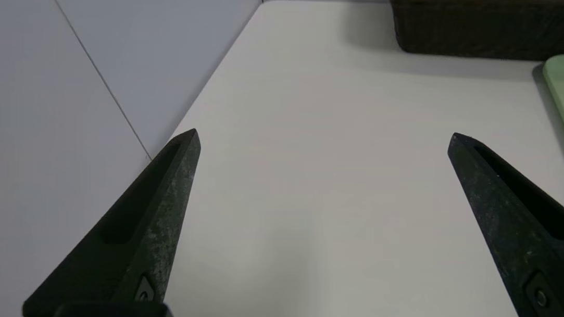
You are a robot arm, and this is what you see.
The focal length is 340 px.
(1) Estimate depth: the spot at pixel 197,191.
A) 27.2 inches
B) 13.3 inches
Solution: B
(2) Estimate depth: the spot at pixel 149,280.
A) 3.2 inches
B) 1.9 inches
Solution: A
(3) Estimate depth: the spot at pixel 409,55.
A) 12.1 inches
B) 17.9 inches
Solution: B
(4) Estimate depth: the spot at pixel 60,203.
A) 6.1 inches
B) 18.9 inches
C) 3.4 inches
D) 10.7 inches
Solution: D
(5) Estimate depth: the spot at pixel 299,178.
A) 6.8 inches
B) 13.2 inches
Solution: B
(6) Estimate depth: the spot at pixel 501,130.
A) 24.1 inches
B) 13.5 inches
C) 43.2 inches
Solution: B
